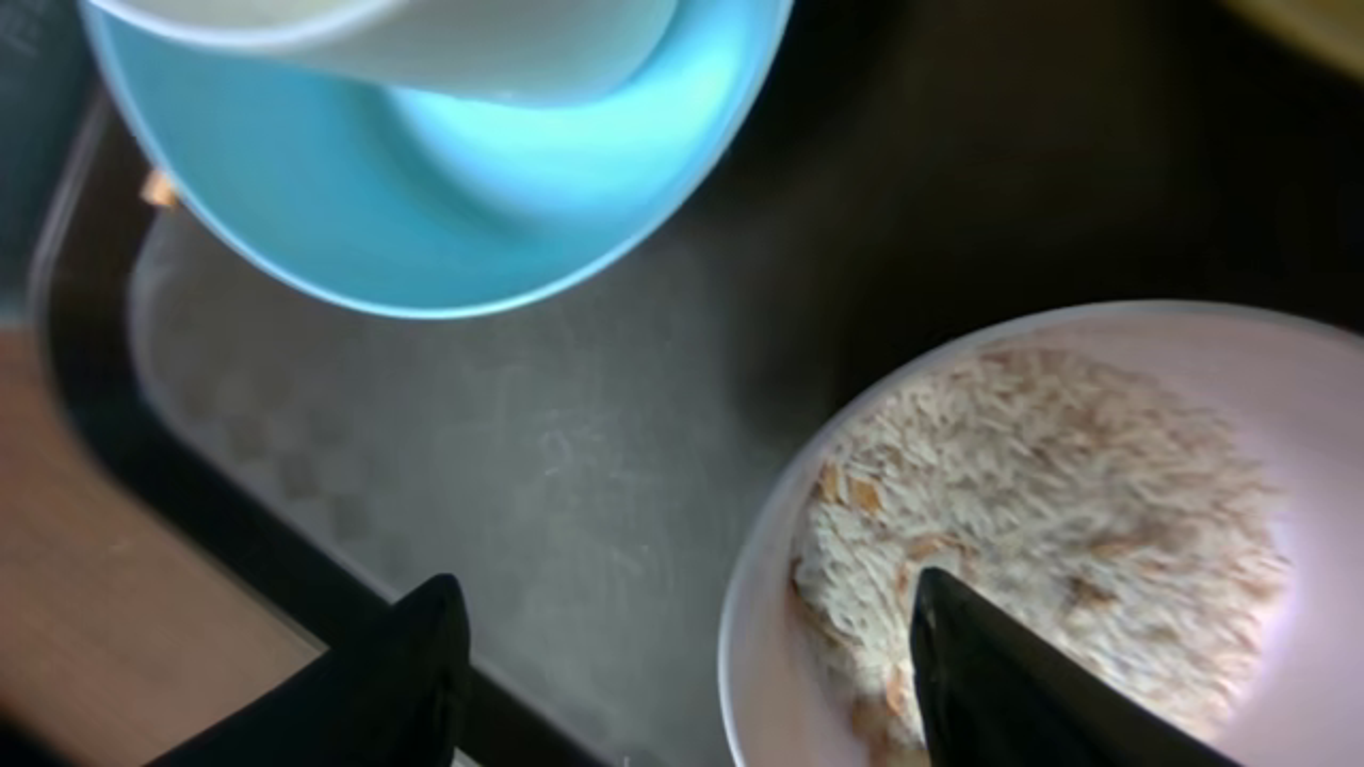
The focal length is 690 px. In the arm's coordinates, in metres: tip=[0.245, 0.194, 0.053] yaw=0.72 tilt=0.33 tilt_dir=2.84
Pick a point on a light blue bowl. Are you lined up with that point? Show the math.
Light blue bowl: at (429, 205)
Spot straight below the gripper: (728, 490)
Error right in the picture ≈ -0.063 m
Error up in the picture ≈ 0.063 m
Picture right, in the arm's axes = (cos(yaw), sin(yaw)) = (cos(0.72), sin(0.72)) = (0.752, 0.659)
Picture up, in the arm's axes = (-sin(yaw), cos(yaw)) = (-0.659, 0.752)
Move = error right × picture right + error up × picture up = -0.063 × (0.752, 0.659) + 0.063 × (-0.659, 0.752) = (-0.089, 0.006) m
Target = tip + move = (0.245, 0.194) + (-0.089, 0.006) = (0.156, 0.200) m
Length of the move = √((-0.089)² + 0.006²) = 0.089 m
Lined up (within 0.02 m)? 0.089 ≥ 0.02, so no
